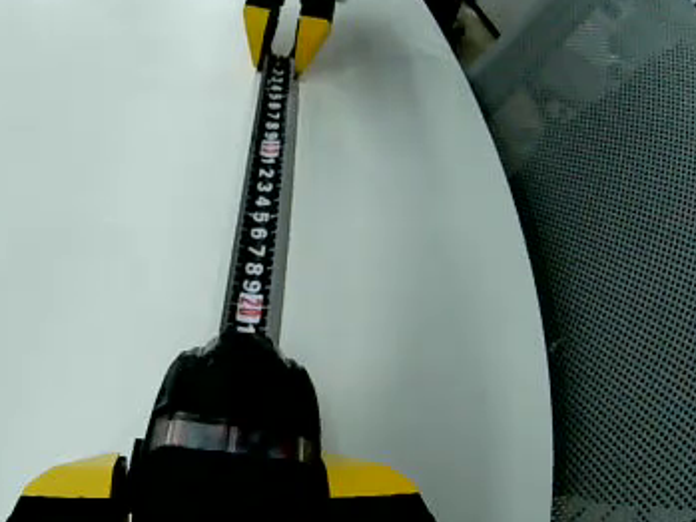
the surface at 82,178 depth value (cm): 20.1
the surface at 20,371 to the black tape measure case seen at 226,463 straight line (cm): 13.5
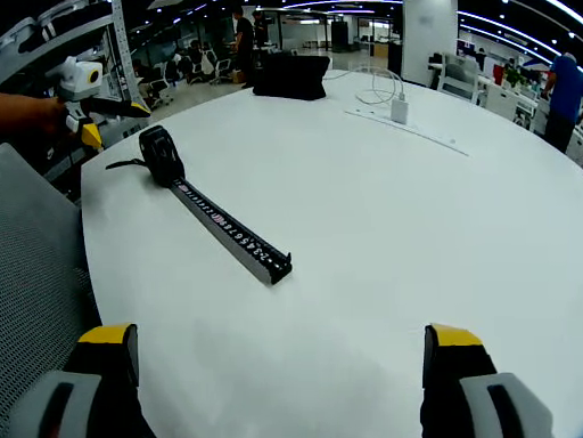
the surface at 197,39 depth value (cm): 432.3
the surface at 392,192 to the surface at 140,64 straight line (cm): 549.8
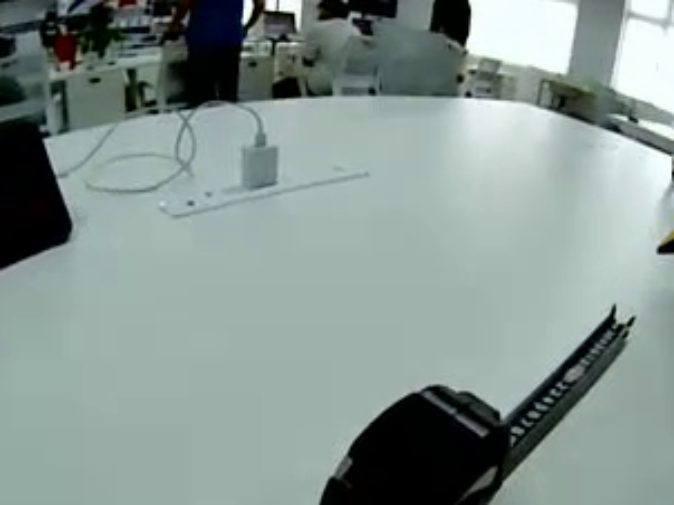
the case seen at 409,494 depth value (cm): 14.4
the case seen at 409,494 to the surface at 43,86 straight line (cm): 313.6
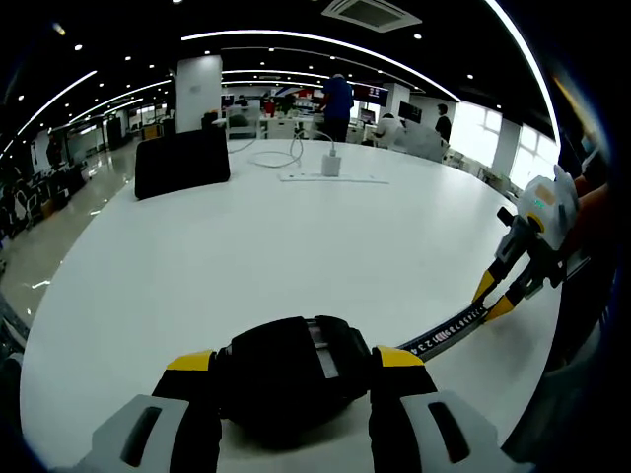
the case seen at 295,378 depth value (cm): 6.3
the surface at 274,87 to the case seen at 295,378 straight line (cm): 680.5
